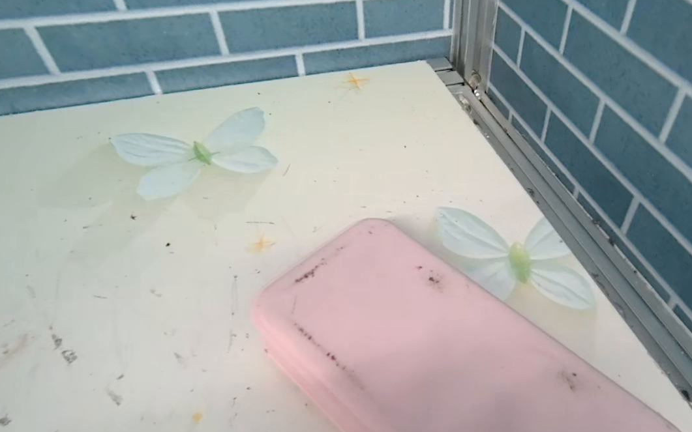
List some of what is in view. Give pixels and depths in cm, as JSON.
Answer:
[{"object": "pink case", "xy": [471, 402], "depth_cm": 17.2}]

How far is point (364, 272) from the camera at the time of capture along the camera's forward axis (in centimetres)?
22.8

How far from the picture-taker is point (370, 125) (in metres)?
0.374

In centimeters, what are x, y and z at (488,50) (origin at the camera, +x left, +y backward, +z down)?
(-15.2, -45.3, -16.3)

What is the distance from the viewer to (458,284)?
214 millimetres

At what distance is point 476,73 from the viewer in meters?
0.472

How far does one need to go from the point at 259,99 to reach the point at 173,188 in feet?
0.368

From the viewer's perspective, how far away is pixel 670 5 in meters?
0.228

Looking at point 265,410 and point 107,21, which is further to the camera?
point 107,21

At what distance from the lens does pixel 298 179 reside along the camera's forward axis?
333 mm

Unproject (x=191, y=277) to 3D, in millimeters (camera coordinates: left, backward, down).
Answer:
(83, -278, 34)

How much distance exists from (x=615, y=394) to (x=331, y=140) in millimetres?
264

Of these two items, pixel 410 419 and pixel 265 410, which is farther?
pixel 265 410

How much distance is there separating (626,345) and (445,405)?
4.68 inches

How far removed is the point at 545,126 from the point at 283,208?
24.4 centimetres

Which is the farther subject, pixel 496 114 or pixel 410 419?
pixel 496 114

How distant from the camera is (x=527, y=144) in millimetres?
411

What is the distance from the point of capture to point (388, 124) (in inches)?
14.67
